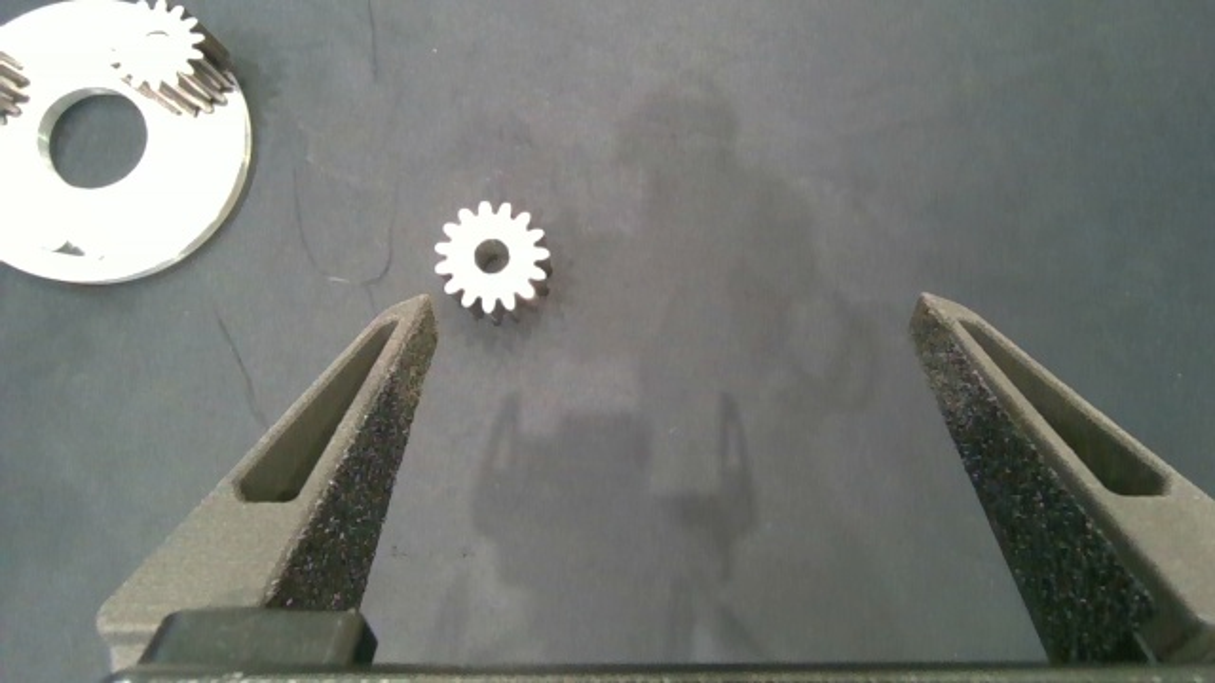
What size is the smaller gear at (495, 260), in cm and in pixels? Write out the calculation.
Physical span ≈ 4.9 cm
Edge pixels: (457, 222), (535, 300)
Apparent span = √((535 − 457)² + (300 − 222)²) = 110 px
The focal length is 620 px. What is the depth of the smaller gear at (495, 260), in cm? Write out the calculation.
Depth = focal length × physical span / apparent span = 620 × 4.9 / 110 = 27.6 cm
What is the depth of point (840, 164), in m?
0.317
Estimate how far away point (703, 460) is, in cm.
29.7
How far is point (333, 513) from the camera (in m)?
0.081
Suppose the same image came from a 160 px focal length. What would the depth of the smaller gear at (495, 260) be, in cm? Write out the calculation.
Depth = focal length × physical span / apparent span = 160 × 4.9 / 110 = 7.1 cm
